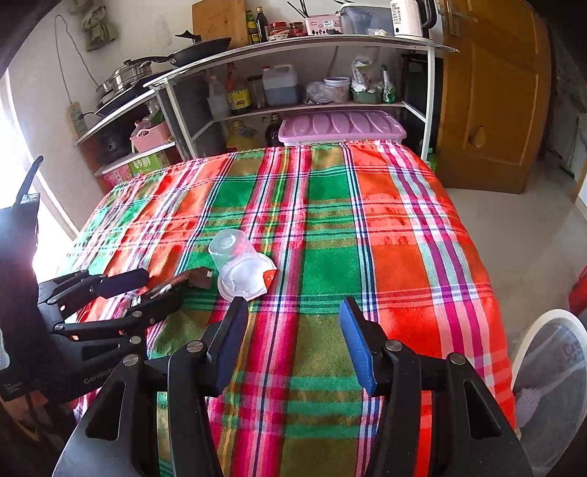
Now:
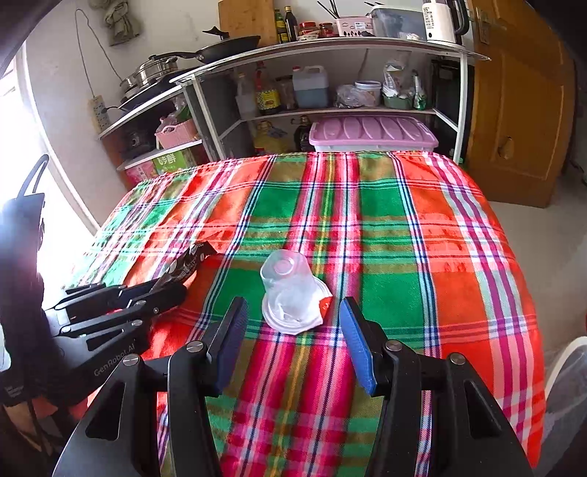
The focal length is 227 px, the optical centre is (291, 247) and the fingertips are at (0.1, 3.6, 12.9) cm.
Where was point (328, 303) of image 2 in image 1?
[273, 276]
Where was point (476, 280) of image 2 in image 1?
[418, 251]
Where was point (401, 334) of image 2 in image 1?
[337, 300]
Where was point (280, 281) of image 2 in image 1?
[233, 259]
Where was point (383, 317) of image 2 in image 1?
[322, 286]
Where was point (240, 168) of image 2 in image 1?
[204, 166]
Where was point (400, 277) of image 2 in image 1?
[339, 250]
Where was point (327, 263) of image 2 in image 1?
[274, 242]
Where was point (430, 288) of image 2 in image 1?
[369, 259]
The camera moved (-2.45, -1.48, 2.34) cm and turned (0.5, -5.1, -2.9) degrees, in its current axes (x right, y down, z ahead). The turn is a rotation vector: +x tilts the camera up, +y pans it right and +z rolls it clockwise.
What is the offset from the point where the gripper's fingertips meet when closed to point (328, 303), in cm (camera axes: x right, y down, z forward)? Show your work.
In image 1: (273, 276)
Lens distortion: small
Corrected for the turn = (273, 276) rotated by (-0.5, 5.1, 2.9) degrees = (292, 277)
Shift in x = 292 - 328 = -36 px
Pixels from centre = 292 - 291 = 1 px
Depth = (focal length * move right - pixels from centre * move ahead) / shift = (227 * (-2.45) - 1 * 2.34) / (-36) = (-556.15 - 2.34) / (-36) = -558.49 / (-36) = 15.5 cm
Right of the camera ≈ 2.6 cm
Down from the camera ≈ 4.0 cm
From the fingertips = (right, down, depth) - fingertips = (2.6, 4.0, 15.5) - (0.1, 3.6, 12.9) = (2.5, 0.4, 2.6) cm
Between the fingers? no
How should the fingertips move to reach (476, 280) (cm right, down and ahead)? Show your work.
In image 1: (418, 251)
Lens distortion: too large to triangulate
Depth by eye ≈ 12.6 cm
Right of the camera ≈ 13.7 cm
Down from the camera ≈ 2.5 cm
From the fingertips = (right, down, depth) - fingertips = (13.7, 2.5, 12.6) - (0.1, 3.6, 12.9) = (13.6, -1.1, -0.3) cm
Between the fingers? no
